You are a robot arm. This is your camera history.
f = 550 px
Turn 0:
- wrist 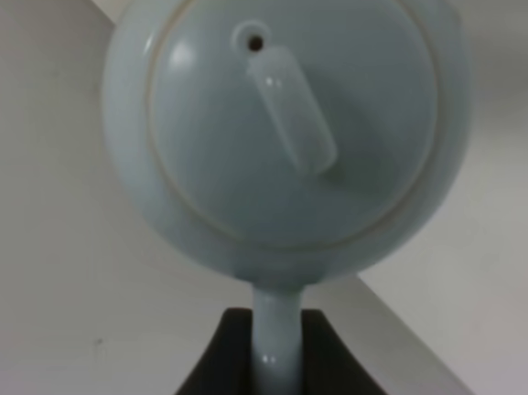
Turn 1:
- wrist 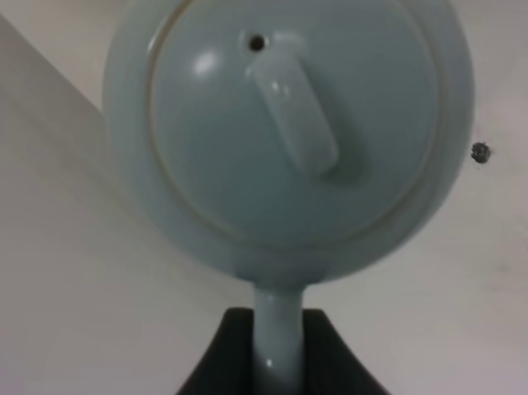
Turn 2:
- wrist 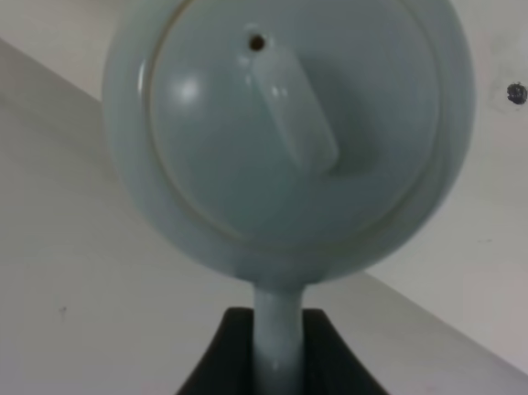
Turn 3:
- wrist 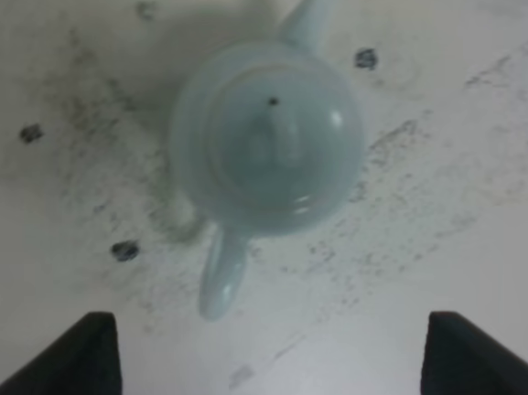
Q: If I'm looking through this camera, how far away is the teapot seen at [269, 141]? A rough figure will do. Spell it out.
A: Eighteen centimetres.
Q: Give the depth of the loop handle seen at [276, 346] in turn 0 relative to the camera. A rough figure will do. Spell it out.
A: Ten centimetres.
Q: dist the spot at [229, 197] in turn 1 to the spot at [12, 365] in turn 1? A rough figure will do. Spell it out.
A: Thirty-three centimetres.
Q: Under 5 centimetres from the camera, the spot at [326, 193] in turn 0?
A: No.
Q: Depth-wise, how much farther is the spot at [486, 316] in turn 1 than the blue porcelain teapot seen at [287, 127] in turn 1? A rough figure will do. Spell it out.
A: Twenty-five centimetres.
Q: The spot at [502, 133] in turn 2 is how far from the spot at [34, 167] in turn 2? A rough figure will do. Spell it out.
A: Twenty-nine centimetres.
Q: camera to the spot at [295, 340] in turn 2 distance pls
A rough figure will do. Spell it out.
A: Ten centimetres.
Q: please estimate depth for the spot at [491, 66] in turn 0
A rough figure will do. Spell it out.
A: Nineteen centimetres.
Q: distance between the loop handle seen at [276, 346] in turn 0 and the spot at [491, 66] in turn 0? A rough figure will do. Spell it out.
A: Fourteen centimetres.
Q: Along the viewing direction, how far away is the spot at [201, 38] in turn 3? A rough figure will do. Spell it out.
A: Twenty-five centimetres.
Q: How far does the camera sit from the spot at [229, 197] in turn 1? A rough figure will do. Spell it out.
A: Ten centimetres.
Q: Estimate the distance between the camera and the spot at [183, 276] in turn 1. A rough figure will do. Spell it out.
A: Forty-two centimetres.
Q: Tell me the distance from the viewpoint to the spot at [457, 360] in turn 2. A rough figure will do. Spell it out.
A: Forty-four centimetres.
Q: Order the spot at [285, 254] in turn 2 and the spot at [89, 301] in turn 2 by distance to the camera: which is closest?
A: The spot at [285, 254] in turn 2.
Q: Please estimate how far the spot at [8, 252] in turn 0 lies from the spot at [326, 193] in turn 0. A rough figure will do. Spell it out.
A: Twenty-seven centimetres.
